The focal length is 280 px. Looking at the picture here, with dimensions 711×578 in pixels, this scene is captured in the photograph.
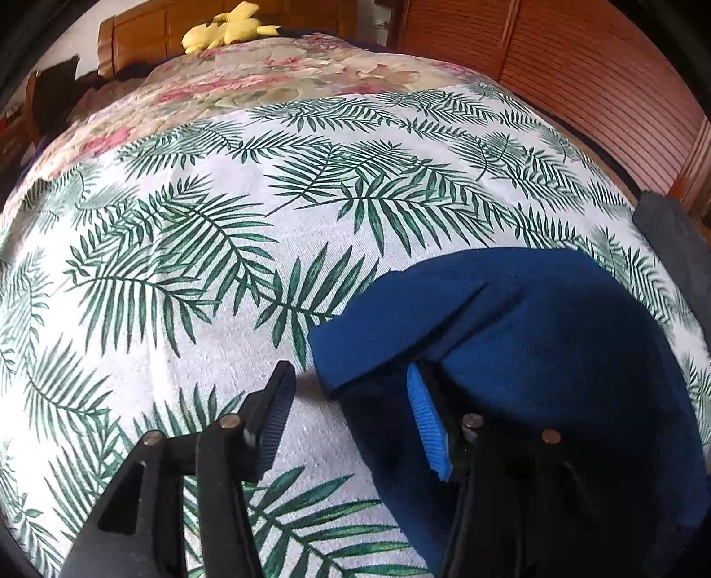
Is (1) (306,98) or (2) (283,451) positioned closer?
(2) (283,451)

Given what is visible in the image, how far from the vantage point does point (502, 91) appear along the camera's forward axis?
1.422 ft

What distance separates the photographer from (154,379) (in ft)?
0.353

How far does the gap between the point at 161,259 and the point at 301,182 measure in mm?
125

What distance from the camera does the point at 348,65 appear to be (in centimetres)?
56.6

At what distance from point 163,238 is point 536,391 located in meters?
0.238

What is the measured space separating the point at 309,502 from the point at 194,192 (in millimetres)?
235

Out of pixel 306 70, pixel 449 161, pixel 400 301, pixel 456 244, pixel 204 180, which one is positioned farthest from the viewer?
pixel 306 70

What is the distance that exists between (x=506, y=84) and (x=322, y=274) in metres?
0.959

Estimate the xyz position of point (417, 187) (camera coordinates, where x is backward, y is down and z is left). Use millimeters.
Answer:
(-221, -87, -53)

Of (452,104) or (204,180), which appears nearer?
(204,180)

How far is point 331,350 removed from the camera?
121 mm

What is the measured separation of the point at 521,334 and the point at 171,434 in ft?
0.532

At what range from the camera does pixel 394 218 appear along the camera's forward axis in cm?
19.2

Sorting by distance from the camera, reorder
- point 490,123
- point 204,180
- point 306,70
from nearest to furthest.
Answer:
point 204,180 → point 490,123 → point 306,70

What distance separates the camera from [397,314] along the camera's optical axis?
0.120 m

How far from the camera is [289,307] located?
0.143 meters

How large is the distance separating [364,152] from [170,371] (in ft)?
0.811

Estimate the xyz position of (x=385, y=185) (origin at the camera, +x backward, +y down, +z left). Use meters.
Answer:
(-0.216, -0.086, -0.025)

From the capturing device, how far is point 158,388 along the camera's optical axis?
0.105 meters

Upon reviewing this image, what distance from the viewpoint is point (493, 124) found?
1.134 ft

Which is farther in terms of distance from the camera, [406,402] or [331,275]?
[331,275]

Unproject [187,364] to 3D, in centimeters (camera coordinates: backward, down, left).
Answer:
(-11.6, 3.7, 8.4)
